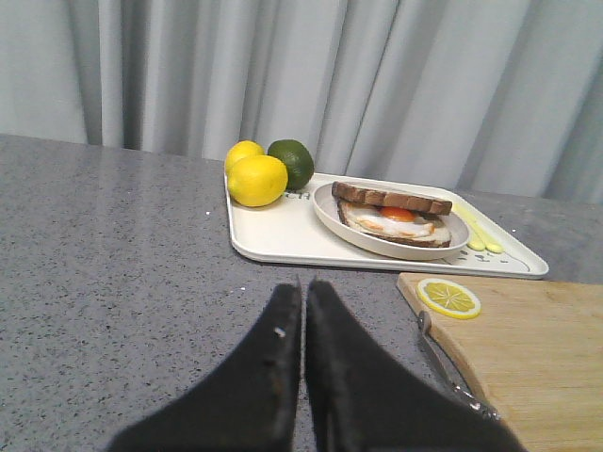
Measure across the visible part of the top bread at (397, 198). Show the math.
Actual span ≈ 14.8 cm
Endpoints: (332, 189), (450, 207)
Apparent span = sqrt((450 - 332)^2 + (207 - 189)^2) = 119 px
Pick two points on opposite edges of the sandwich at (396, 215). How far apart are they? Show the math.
Actual span ≈ 13.7 cm
Endpoints: (338, 206), (444, 224)
Apparent span = sqrt((444 - 338)^2 + (224 - 206)^2) = 108 px
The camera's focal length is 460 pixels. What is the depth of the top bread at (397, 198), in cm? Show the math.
Depth = focal length * actual span / apparent span = 460 * 14.8 / 119 = 57.2 cm
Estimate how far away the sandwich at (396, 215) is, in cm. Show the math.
Depth = focal length * actual span / apparent span = 460 * 13.7 / 108 = 58.4 cm
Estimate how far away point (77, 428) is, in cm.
25.9
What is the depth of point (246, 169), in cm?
55.9
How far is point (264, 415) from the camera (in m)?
0.064
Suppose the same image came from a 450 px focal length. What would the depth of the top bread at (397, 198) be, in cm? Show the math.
Depth = focal length * actual span / apparent span = 450 * 14.8 / 119 = 56.0 cm
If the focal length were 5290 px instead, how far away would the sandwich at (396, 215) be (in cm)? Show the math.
Depth = focal length * actual span / apparent span = 5290 * 13.7 / 108 = 671.0 cm
